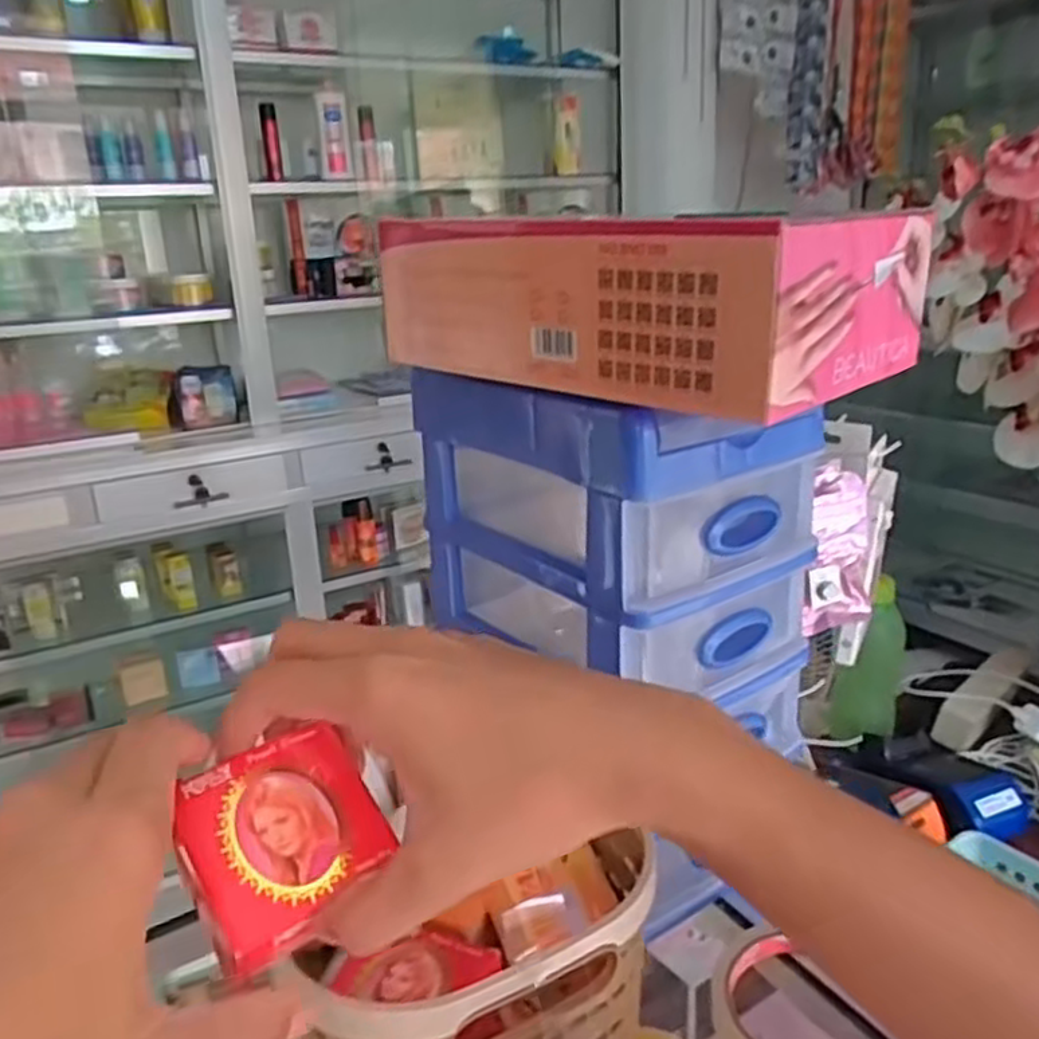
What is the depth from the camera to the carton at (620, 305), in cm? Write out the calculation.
Opposite edges: (384, 319), (925, 312)
Real size across the line of sight ≈ 24.1 cm
Apparent size = √((925 - 384)² + (319 - 312)²) = 541 px
Focal length ≈ 880 px
Distance from the camera = focal length · real size / apparent size = 880 · 24.1 / 541 = 39.2 cm
